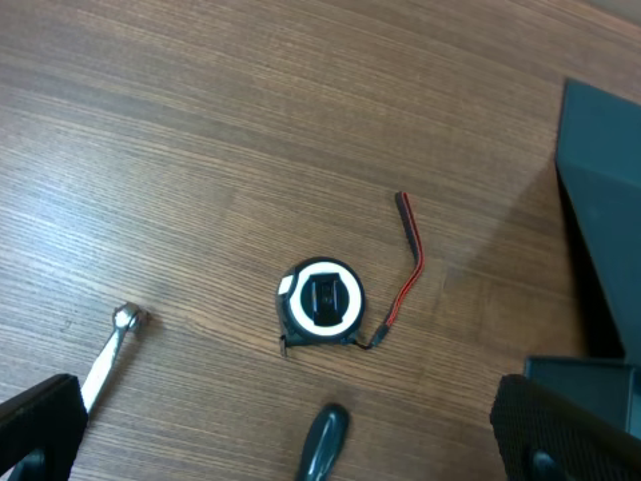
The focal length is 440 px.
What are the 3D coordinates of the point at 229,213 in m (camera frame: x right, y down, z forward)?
(-0.063, -0.019, 0.296)

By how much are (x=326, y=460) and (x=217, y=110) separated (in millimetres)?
245

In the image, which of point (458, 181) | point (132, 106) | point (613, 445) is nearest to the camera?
point (613, 445)

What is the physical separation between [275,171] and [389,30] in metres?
0.158

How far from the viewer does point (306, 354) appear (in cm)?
28.8

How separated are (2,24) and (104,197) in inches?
5.74

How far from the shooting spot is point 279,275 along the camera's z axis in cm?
29.5

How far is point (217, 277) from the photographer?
285 mm

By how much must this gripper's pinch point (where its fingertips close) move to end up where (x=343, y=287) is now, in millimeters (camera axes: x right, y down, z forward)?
(21, -5, 171)

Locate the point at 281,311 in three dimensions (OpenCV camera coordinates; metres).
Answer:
(-0.024, 0.044, 0.264)

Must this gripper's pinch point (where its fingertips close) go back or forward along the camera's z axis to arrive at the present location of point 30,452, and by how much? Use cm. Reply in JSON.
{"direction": "back", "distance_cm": 2.1}

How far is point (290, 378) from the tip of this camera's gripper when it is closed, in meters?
0.196

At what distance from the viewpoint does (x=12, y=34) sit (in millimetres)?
287

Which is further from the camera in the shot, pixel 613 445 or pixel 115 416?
pixel 115 416

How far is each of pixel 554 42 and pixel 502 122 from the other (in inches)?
3.98

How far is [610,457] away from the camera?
0.065 metres

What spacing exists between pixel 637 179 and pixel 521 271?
0.143m

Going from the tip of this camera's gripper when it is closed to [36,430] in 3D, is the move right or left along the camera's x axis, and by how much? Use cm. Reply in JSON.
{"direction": "left", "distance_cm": 4.4}

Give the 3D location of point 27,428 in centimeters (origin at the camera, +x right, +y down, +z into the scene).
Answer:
(-5.2, 3.3, 7.2)

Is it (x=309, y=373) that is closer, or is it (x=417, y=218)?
(x=309, y=373)

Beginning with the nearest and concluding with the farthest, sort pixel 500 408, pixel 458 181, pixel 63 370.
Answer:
pixel 500 408, pixel 63 370, pixel 458 181

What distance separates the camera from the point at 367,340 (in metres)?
0.299

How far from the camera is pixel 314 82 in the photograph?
332mm

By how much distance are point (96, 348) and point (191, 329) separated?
58 mm

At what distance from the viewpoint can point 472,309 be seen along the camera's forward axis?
1.056ft

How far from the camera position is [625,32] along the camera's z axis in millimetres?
413

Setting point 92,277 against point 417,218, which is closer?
point 92,277
